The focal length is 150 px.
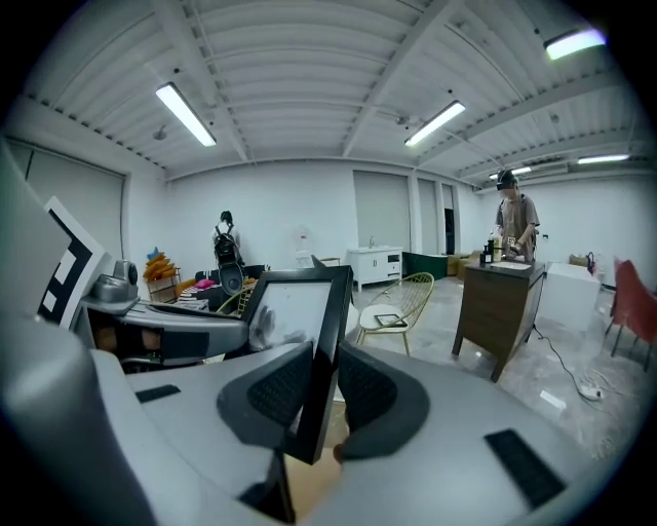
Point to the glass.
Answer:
(293, 308)

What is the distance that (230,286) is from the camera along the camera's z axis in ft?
6.30

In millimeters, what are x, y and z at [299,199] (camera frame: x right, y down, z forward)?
(-531, -1288, 2836)

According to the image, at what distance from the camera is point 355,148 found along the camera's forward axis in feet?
8.74

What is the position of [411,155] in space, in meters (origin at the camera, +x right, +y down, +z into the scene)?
(1.921, -2.520, 2.826)

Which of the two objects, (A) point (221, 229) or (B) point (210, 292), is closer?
(A) point (221, 229)

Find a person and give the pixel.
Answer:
(513, 222)

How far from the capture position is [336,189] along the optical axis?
2949 millimetres

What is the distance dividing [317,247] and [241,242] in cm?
147.8

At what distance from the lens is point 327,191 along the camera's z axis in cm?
292.2

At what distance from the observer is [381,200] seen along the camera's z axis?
10.823ft

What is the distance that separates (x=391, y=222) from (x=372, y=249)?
1.20m

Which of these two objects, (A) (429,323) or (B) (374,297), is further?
(B) (374,297)

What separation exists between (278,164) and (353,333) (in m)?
3.17

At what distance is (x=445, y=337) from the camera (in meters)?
1.22

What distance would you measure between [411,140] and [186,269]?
4.74 meters

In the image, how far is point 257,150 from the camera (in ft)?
7.72

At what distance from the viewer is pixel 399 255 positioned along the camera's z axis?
2899mm

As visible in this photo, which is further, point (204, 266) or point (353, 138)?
point (204, 266)
